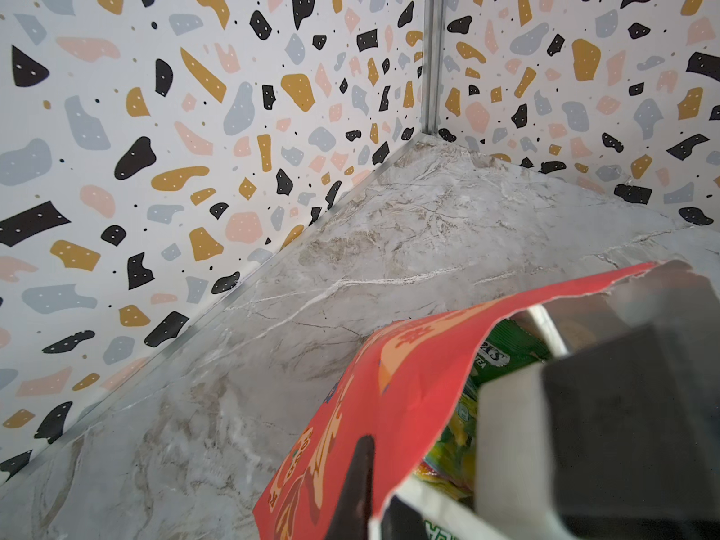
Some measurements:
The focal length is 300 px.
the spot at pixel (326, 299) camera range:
453 mm
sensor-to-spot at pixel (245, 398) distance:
379 mm
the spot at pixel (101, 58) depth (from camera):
303 mm
